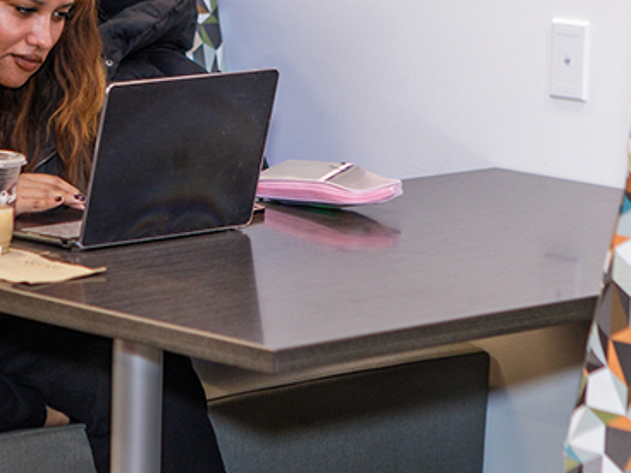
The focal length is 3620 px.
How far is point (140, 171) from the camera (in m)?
4.463
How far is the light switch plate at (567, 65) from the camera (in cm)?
515.7
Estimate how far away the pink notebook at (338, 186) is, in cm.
478.9
